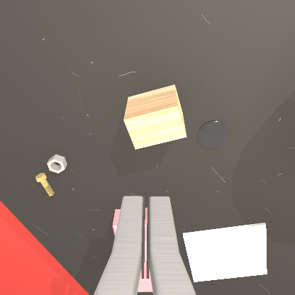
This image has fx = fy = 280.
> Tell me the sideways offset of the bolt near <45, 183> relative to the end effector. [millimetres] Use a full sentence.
The left-right offset of the bolt near <45, 183> with respect to the end effector is 87 millimetres left.
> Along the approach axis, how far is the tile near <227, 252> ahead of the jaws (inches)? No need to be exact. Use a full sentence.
To be level with the tile near <227, 252>, the gripper must still advance 3 inches.
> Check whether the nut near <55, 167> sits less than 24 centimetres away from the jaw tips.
yes
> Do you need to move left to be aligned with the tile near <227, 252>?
no
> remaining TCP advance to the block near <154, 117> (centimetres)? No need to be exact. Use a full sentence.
The forward offset of the block near <154, 117> from the gripper's fingertips along the gripper's axis is 6 centimetres.
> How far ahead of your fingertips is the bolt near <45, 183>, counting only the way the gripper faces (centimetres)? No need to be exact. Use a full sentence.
Along where the gripper points, the separation between its tips and the bolt near <45, 183> is 9 centimetres.
